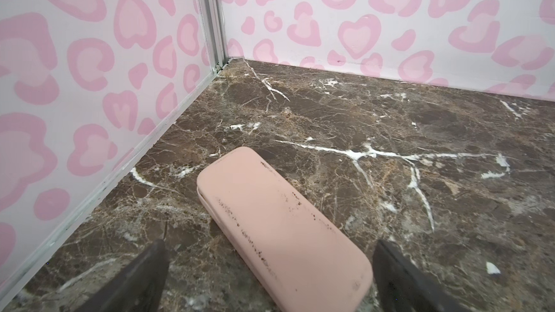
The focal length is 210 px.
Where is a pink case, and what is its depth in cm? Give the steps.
Location: (308, 265)
Edge pixels: (248, 265), (320, 211)
Size in the image = √((320 − 248)² + (265 − 211)²) = 90 px
Actual size ≈ 7.1 cm
Depth = focal length × actual size ÷ size in the image = 210 × 7.1 ÷ 90 = 16.6 cm
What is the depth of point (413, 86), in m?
0.373
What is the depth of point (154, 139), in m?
0.295
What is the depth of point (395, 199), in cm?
22.4
